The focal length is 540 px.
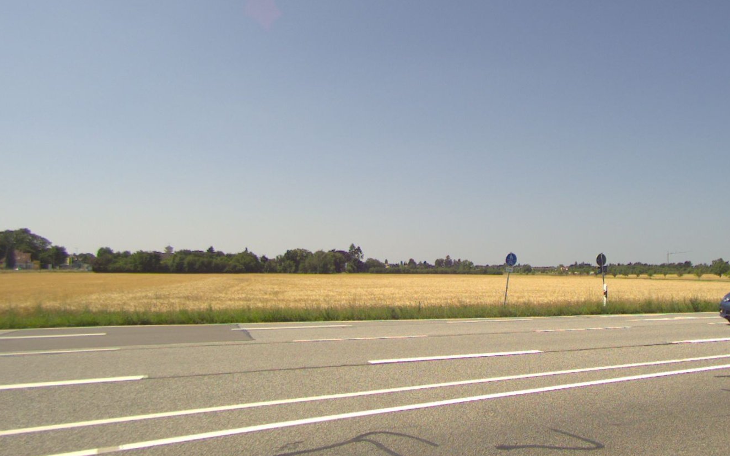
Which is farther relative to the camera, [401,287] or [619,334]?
[401,287]

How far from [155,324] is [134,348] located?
5.89 metres

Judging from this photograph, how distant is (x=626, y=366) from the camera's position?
7075 mm

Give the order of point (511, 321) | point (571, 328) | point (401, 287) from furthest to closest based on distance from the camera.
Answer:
point (401, 287)
point (511, 321)
point (571, 328)

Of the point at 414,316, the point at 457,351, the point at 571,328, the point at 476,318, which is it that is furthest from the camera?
the point at 414,316

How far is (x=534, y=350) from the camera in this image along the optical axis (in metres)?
8.37

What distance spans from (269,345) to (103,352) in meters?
2.56

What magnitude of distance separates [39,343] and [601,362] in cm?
986

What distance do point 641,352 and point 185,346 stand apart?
767cm

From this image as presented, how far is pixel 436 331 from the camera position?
12.0 m

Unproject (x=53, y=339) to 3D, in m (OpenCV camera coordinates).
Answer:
(-6.15, 2.16, 11.60)

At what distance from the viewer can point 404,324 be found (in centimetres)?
1413

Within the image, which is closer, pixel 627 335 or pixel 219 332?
pixel 627 335

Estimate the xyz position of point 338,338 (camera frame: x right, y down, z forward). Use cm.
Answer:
(-50, 207, 1066)

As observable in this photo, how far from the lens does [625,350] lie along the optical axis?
8414 millimetres

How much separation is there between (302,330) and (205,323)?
4.01 meters

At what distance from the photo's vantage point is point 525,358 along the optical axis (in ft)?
25.3

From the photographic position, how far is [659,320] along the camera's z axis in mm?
13963

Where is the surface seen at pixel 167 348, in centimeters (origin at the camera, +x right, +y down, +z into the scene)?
(-334, 200, 975)

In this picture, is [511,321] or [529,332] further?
[511,321]

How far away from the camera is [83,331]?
43.7ft

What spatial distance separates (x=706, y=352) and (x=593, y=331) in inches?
133

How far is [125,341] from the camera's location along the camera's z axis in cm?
1086
